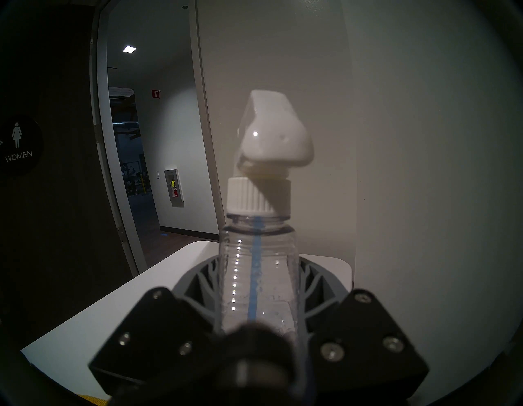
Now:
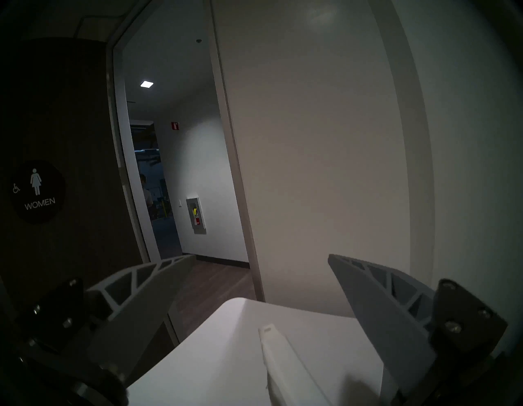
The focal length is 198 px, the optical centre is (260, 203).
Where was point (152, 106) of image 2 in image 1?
[133, 73]
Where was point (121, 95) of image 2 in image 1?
[103, 55]
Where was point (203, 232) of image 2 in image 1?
[181, 205]
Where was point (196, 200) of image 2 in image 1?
[174, 171]
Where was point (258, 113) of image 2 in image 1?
[228, 59]
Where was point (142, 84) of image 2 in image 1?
[125, 49]
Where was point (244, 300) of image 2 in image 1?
[207, 243]
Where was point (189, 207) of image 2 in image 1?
[167, 179]
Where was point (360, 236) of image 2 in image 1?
[316, 176]
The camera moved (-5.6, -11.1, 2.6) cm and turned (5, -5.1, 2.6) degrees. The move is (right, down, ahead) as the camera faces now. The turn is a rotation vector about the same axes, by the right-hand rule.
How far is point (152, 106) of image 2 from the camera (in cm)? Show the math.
Same point in image 1: (133, 73)
Lens distortion: too large to triangulate
Estimated depth ≈ 279.9 cm
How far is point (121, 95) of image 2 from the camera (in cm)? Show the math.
Same point in image 1: (103, 55)
Lens distortion: too large to triangulate
Estimated depth ≈ 112.4 cm
